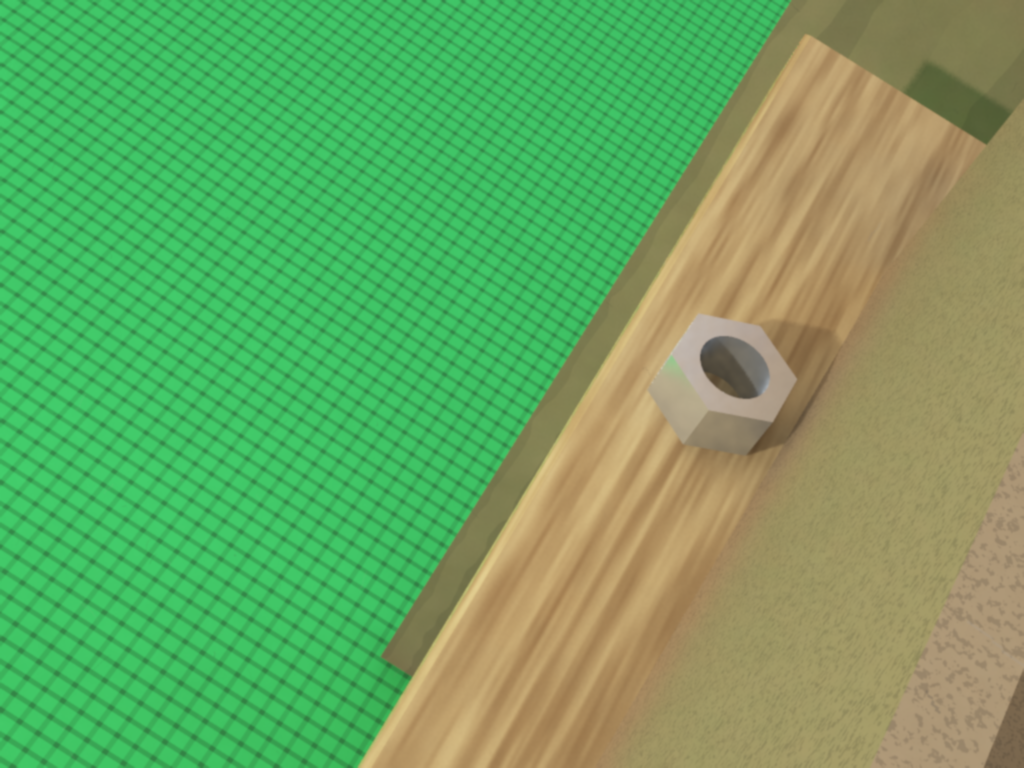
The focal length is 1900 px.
[INFO] the spot at pixel (x=664, y=670) vs the nut at (x=736, y=365) closest: the spot at pixel (x=664, y=670)
[INFO] estimated 3D distance, the nut at (x=736, y=365) to the spot at pixel (x=987, y=659): 31 centimetres
[INFO] the spot at pixel (x=784, y=436) depth estimate: 52 centimetres
[INFO] the spot at pixel (x=987, y=659) depth: 21 centimetres
[INFO] range to the spot at pixel (x=629, y=410): 51 centimetres
[INFO] camera range to the spot at pixel (x=141, y=1): 138 centimetres
[INFO] distance from camera to the spot at pixel (x=761, y=381): 51 centimetres
[INFO] the spot at pixel (x=57, y=77) observed depth: 131 centimetres
